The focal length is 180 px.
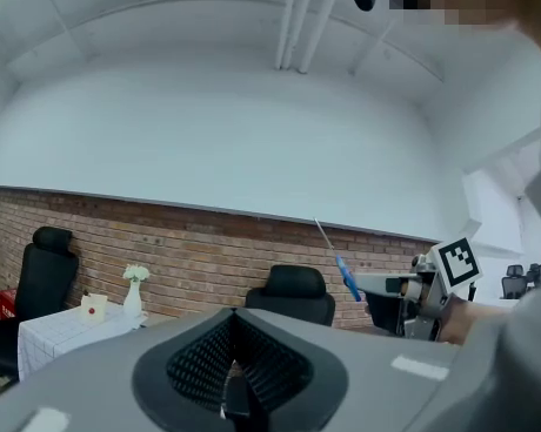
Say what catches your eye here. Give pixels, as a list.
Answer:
- scissors [340, 263]

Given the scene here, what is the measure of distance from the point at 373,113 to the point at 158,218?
6.597 feet

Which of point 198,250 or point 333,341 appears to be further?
point 198,250

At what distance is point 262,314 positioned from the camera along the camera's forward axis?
96mm

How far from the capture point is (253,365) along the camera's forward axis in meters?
0.080

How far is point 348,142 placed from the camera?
4.223 ft

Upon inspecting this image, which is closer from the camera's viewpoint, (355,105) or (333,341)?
(333,341)

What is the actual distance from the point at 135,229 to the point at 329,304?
126.4 cm

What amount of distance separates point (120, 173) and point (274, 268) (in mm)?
1091

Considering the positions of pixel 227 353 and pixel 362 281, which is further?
pixel 362 281

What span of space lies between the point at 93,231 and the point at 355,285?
140.2 centimetres

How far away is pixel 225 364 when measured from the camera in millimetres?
84

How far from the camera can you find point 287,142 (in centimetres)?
114.4

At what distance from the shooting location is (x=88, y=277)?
2.412ft

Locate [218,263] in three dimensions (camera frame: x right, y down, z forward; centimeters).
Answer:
(-30.2, 28.3, 98.6)

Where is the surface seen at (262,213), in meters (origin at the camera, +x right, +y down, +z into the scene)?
(-0.041, -0.016, 0.983)

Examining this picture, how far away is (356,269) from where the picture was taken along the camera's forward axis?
1.203 m

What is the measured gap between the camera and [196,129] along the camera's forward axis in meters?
1.015
